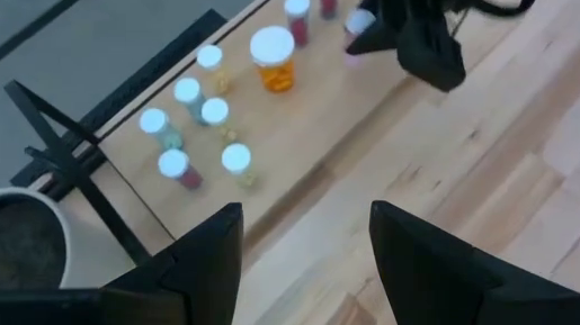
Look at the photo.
In this image, is the white round cap seen at [172, 159] less than 200 millimeters from the tips of the fingers? Answer yes or no.
no

